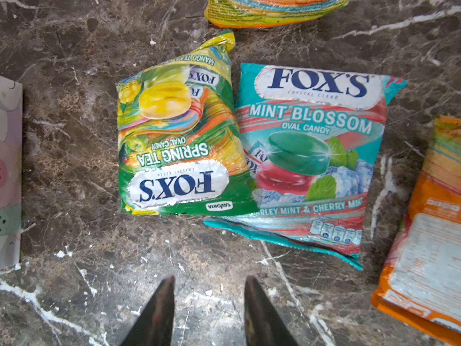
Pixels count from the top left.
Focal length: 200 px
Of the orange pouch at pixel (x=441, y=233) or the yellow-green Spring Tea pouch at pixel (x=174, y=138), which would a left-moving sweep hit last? The yellow-green Spring Tea pouch
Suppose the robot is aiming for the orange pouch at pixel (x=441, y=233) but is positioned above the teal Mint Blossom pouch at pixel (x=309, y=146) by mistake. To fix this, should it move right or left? Right
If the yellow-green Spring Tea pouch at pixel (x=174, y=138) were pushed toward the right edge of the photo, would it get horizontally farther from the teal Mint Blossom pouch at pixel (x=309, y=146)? No
